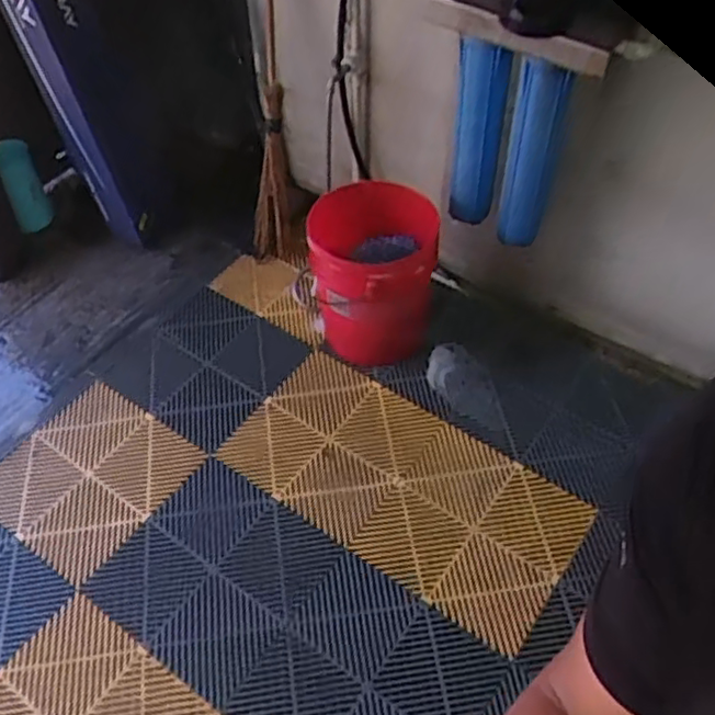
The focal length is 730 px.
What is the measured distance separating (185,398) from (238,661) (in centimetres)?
65.9

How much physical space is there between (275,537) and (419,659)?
15.30 inches

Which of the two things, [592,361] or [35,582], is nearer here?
[35,582]

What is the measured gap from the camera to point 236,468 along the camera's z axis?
1.68 metres

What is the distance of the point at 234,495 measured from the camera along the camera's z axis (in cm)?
164.1

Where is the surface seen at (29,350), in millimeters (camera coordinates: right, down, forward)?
(-881, -19, 1962)

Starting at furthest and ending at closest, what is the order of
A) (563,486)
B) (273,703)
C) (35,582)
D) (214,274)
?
(214,274), (563,486), (35,582), (273,703)

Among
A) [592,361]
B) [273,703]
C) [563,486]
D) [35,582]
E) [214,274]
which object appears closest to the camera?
[273,703]

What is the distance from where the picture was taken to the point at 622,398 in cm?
180.9

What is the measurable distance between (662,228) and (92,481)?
1433 mm

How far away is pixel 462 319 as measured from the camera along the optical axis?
187.7 cm

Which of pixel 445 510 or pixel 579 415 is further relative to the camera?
pixel 579 415

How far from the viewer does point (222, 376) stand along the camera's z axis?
1857mm

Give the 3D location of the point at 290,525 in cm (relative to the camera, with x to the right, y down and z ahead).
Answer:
(-14.6, 36.6, 158.9)

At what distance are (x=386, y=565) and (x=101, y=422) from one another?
2.512 ft

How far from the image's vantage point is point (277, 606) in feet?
4.86

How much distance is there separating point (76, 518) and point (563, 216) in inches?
50.90

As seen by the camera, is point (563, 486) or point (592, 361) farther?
point (592, 361)

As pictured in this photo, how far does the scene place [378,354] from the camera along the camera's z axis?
6.214ft

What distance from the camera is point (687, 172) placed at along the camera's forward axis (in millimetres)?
1574

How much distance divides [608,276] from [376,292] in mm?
593

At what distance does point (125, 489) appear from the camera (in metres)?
1.66

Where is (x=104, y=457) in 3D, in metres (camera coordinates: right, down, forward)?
(-0.587, 0.233, 1.699)
